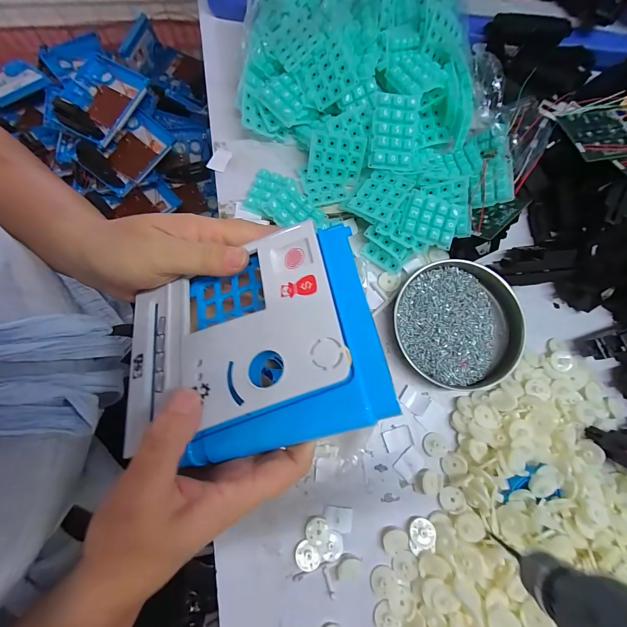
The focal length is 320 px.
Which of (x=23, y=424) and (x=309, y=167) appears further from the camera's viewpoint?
(x=309, y=167)

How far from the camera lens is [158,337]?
0.691ft

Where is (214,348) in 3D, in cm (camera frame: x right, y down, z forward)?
(-6.0, 2.1, 19.1)

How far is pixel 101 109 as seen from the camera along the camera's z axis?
23.64 inches

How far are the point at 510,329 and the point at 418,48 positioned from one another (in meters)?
0.338

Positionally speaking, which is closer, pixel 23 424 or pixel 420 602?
pixel 23 424

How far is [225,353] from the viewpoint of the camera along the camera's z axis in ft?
0.614

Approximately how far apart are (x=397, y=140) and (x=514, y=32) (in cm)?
26.3

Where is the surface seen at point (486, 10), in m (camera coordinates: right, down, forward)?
(0.242, -0.424, 0.440)

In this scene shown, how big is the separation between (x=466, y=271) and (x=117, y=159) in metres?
0.683

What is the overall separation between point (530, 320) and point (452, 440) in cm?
16.7

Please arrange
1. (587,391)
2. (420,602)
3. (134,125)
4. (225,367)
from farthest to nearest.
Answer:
(134,125)
(587,391)
(420,602)
(225,367)

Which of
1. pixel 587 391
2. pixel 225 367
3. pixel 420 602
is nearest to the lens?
pixel 225 367

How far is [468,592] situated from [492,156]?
17.13 inches

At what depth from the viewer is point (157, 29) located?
0.829m

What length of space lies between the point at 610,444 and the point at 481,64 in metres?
0.411

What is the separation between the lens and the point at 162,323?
214 mm

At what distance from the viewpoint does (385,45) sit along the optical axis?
347mm

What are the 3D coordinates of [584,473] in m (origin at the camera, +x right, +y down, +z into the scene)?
(0.262, 0.154, 0.304)

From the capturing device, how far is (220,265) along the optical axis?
201mm

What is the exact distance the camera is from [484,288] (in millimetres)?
362

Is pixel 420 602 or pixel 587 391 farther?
pixel 587 391

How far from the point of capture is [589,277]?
0.350m
